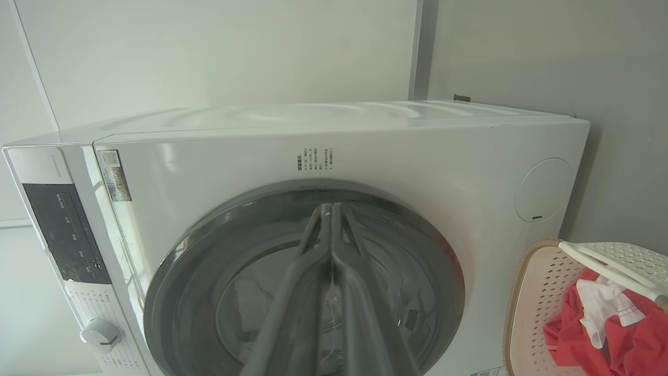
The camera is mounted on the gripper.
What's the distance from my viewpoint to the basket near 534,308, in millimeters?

~443 millimeters

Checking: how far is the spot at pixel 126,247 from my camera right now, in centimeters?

~39.7 centimeters

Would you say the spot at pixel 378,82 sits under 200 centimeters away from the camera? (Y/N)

Y

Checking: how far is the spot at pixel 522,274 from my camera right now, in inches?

~17.0 inches

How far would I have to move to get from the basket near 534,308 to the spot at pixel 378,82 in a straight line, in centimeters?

~80.5 centimeters

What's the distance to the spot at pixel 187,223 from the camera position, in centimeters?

~38.9 centimeters

